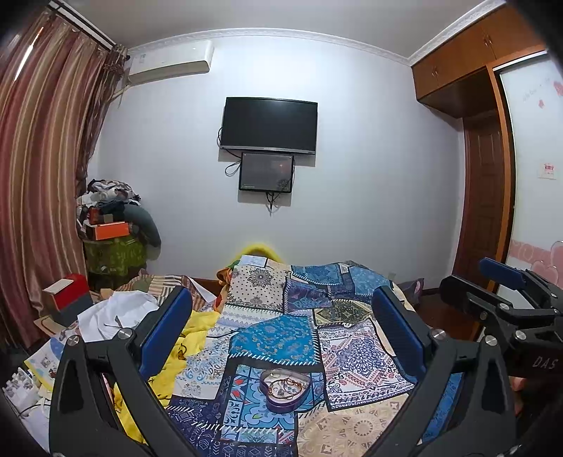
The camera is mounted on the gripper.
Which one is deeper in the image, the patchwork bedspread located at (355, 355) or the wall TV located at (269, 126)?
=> The wall TV is deeper.
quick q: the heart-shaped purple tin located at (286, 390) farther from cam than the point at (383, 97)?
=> nope
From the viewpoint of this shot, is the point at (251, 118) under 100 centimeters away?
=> nope
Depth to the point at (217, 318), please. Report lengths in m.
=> 0.701 meters or so.
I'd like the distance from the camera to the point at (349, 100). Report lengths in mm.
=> Estimated at 1600 millimeters.
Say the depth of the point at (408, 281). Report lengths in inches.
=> 75.2 inches.
